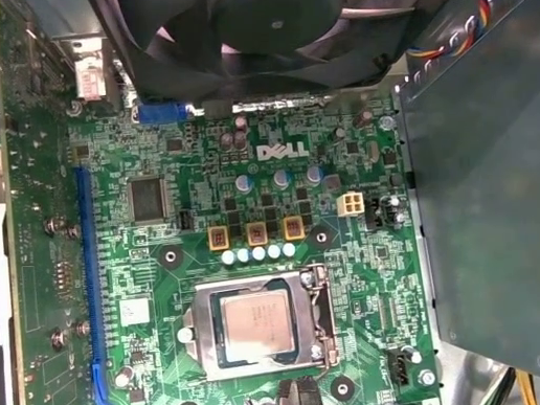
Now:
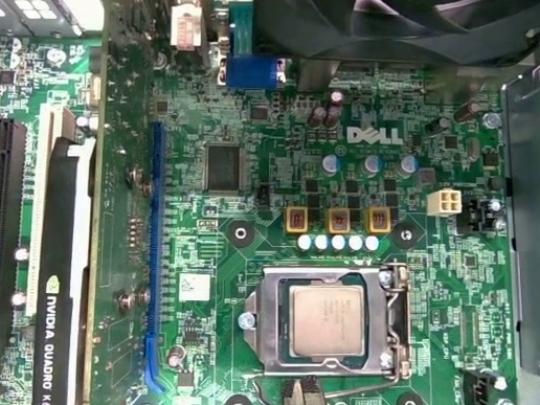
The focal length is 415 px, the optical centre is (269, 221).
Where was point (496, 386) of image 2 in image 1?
[413, 361]
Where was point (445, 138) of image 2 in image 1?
[347, 144]
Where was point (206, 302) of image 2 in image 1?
[147, 324]
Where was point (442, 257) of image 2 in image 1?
[356, 253]
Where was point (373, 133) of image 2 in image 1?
[280, 149]
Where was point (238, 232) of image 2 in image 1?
[168, 256]
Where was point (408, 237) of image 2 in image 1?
[323, 238]
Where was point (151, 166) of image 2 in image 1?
[76, 209]
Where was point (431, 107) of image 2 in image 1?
[331, 118]
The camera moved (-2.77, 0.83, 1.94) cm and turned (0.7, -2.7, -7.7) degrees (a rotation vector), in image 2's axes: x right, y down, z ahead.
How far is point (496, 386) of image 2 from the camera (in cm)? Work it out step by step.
Same point in image 1: (413, 361)
Lens distortion: small
Corrected for the turn = (413, 361) rotated by (-0.7, 2.7, 7.7) degrees = (415, 389)
Disparity in x = 415 − 496 = -81 px
Pixels from centre = 415 − 269 = 146 px
Depth = (focal length × move right − pixels from centre × move ahead) ÷ disparity = (415 × (-2.77) − 146 × 1.94) ÷ (-81) = (-1149.55 − 283.24) ÷ (-81) = -1432.79 ÷ (-81) = 17.7 cm
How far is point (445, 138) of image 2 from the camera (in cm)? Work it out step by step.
Same point in image 1: (347, 144)
Lens distortion: small
Corrected for the turn = (347, 144) rotated by (-0.7, 2.7, 7.7) degrees = (377, 161)
Disparity in x = 377 − 445 = -68 px
Pixels from centre = 377 − 269 = 108 px
Depth = (focal length × move right − pixels from centre × move ahead) ÷ disparity = (415 × (-2.77) − 108 × 1.94) ÷ (-68) = (-1149.55 − 209.52) ÷ (-68) = -1359.07 ÷ (-68) = 20.0 cm
